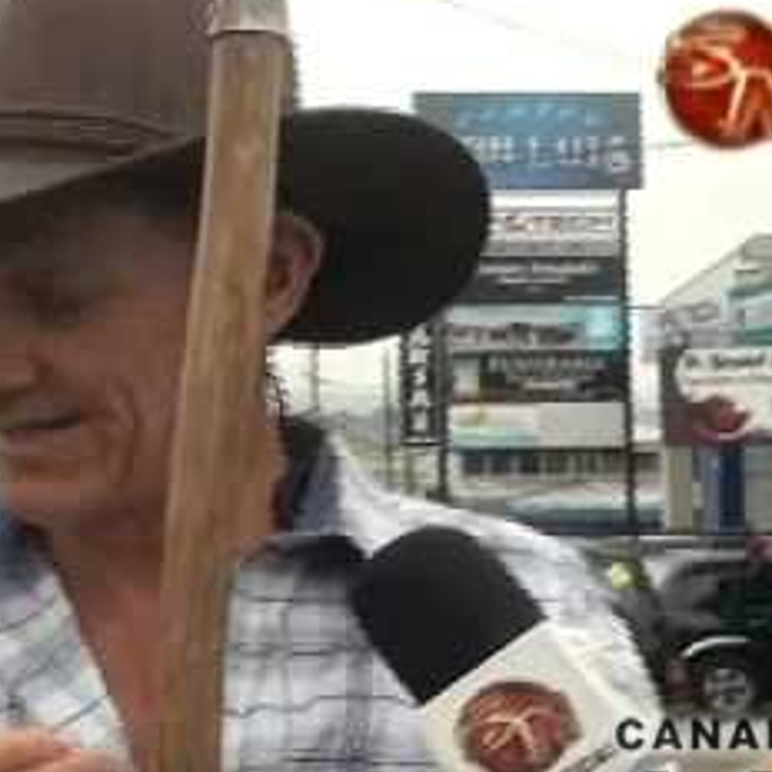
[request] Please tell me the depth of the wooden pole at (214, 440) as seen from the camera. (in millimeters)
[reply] 1238 millimeters
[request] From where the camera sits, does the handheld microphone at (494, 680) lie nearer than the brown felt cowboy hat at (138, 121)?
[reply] yes
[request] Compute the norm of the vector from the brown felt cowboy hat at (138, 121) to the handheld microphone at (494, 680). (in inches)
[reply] 14.8 inches
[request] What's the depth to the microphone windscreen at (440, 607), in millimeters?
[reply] 1451 millimeters
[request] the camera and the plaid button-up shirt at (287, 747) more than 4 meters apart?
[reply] no
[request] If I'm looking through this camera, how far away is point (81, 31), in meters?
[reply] 1.631 meters
